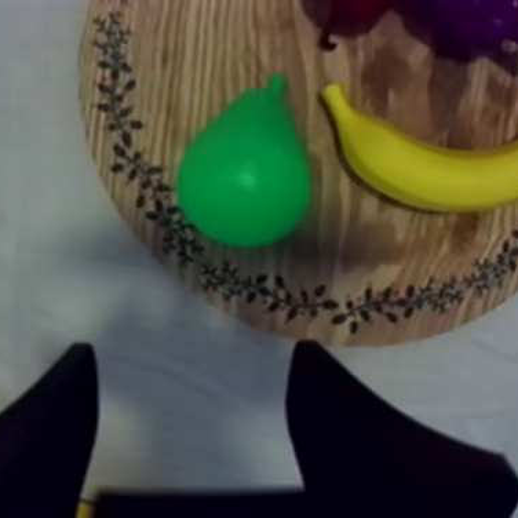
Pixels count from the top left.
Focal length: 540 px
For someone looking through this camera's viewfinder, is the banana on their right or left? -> right
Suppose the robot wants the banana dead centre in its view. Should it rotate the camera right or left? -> right
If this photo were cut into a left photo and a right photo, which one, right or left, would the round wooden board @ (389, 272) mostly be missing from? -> left
